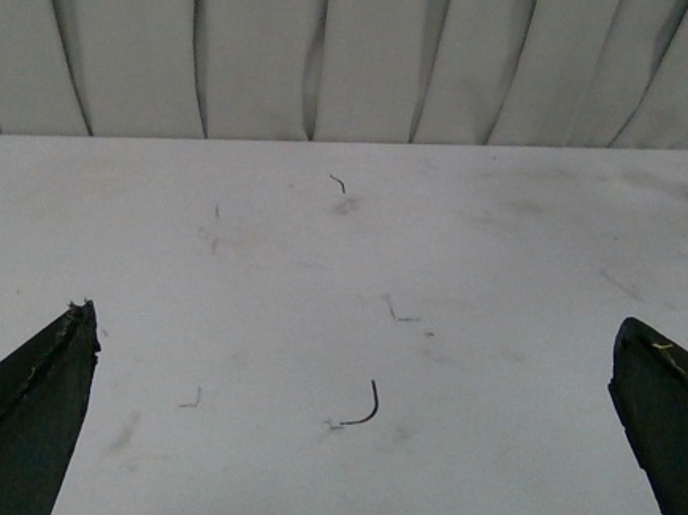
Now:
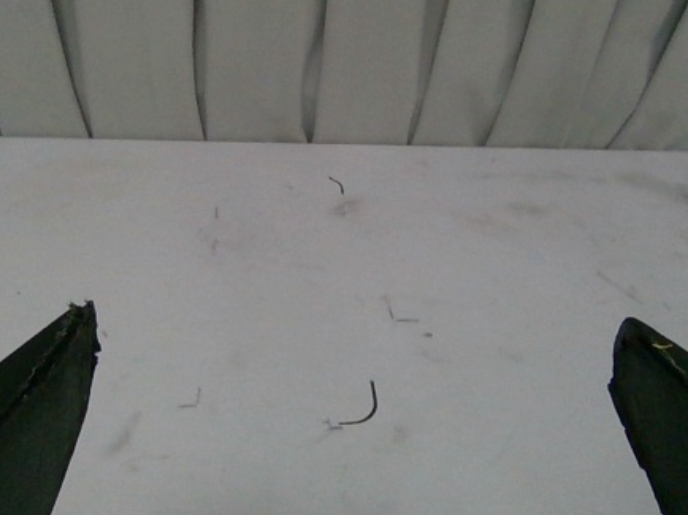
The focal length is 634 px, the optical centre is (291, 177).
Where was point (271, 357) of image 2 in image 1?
[272, 356]
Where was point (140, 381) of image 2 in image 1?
[140, 380]
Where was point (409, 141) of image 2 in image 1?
[411, 140]
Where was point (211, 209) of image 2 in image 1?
[212, 208]
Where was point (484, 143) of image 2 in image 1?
[485, 141]
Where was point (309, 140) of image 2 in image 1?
[310, 138]
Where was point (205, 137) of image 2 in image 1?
[205, 135]
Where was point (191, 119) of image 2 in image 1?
[191, 117]
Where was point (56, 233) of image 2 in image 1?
[56, 232]
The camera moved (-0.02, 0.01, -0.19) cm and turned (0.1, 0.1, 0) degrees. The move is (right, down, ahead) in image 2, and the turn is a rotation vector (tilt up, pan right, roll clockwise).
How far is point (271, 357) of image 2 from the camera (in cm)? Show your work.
Same point in image 1: (272, 356)
Lens distortion: small
Corrected for the turn = (272, 356) rotated by (-0.1, -0.1, 0) degrees = (271, 357)
Disparity in x = 271 - 271 = 0 px, too small to triangulate
Estimated depth ≈ 43.6 cm
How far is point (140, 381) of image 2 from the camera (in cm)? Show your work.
Same point in image 1: (140, 380)
Lens distortion: small
Corrected for the turn = (140, 380) rotated by (-0.1, -0.1, 0) degrees = (139, 381)
Disparity in x = 139 - 140 = -1 px, too small to triangulate
Estimated depth ≈ 41.4 cm
